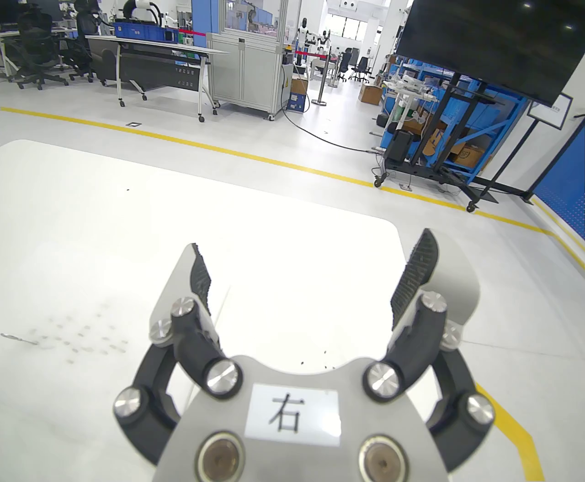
**Looking at this photo, what's the depth of the spot at pixel column 491, row 62 in m? No need to be exact. Number only.**
1.5

**Looking at this photo, what's the depth of the spot at pixel column 452, row 143 in m? No need to be exact. Number only.**
2.0

**Looking at this photo, what's the depth of the spot at pixel column 92, row 191 in m? No need to be exact. Number only.**
0.4

**Looking at this photo, what's the depth of the spot at pixel column 69, row 226 in m? No need to be exact. Number only.**
0.3

**Looking at this photo, what's the depth of the spot at pixel column 110, row 385 in m? No need to be exact. Number only.**
0.2

**Looking at this photo, what's the depth of the spot at pixel column 512, row 226 in m? No need to be exact. Number only.**
1.9

**Say the depth of the spot at pixel column 352, row 174. (Unit: m) No need to be exact. Number only.**
2.2

